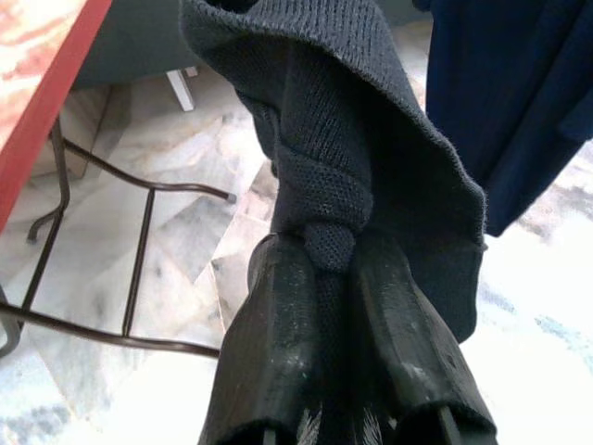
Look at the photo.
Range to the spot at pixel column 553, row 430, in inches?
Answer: 25.9 inches.
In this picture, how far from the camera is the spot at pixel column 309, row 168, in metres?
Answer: 0.078 metres.
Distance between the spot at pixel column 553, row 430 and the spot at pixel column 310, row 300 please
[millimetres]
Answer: 820 millimetres.
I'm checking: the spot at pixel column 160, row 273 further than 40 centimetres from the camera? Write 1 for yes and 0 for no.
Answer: 1
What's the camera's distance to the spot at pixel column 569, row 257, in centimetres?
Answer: 84.2 centimetres.
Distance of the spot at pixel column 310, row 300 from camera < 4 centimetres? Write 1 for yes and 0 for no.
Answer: 0
